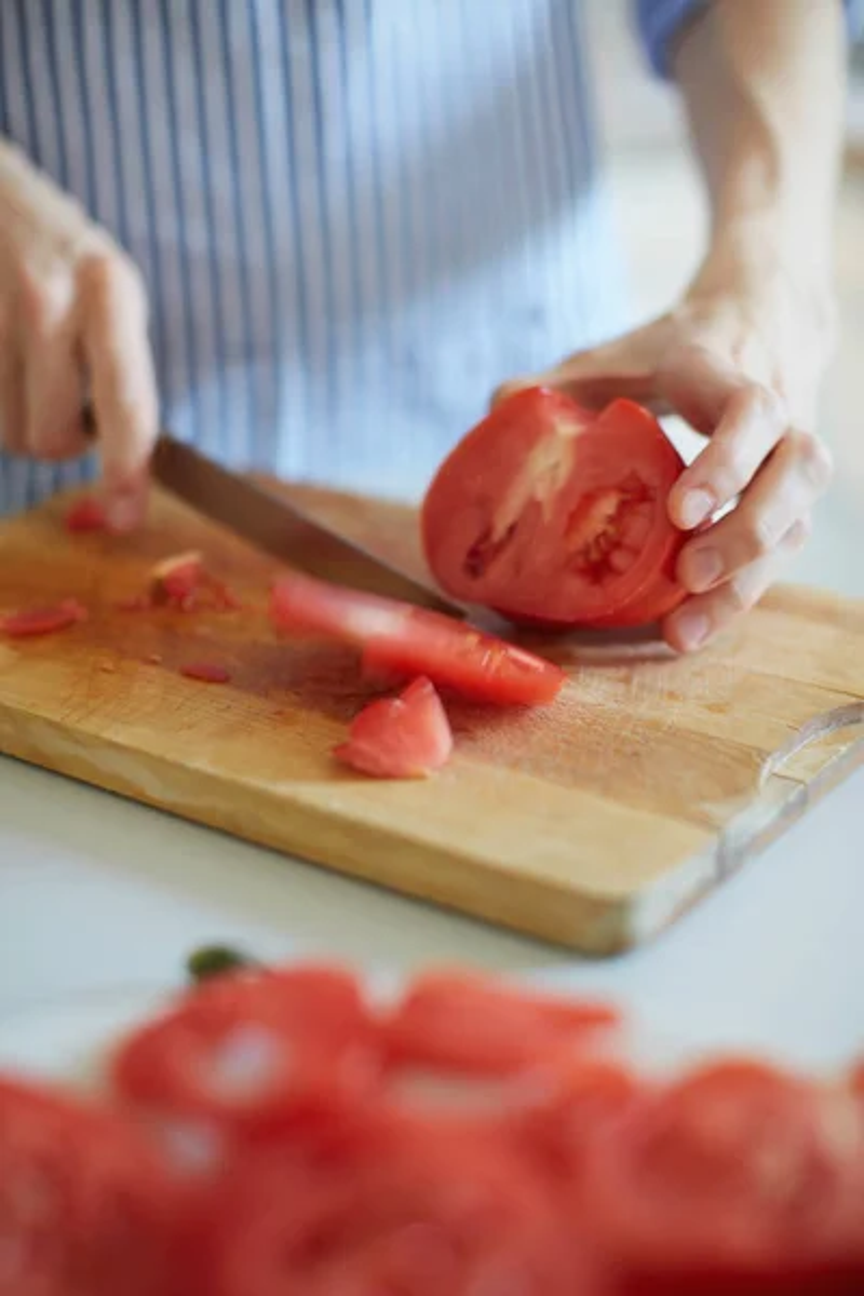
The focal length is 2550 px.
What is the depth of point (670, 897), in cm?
65.9
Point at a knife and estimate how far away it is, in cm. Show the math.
Position in the image: (284, 528)
Opposite edges: (154, 456), (463, 618)
Size in pixels = sqrt((463 - 154)^2 + (618 - 456)^2) = 349 px
Actual size ≈ 11.6 cm
Distance = focal length * actual size / size in pixels = 2550 * 11.6 / 349 = 84.8 cm
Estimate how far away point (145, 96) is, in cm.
93.1
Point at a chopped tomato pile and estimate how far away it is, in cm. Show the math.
Position in the image: (413, 659)
Opposite edges: (271, 610), (547, 703)
Size in pixels = sqrt((547 - 271)^2 + (703 - 610)^2) = 291 px
Actual size ≈ 8.6 cm
Distance = focal length * actual size / size in pixels = 2550 * 8.6 / 291 = 75.4 cm
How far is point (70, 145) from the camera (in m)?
0.940
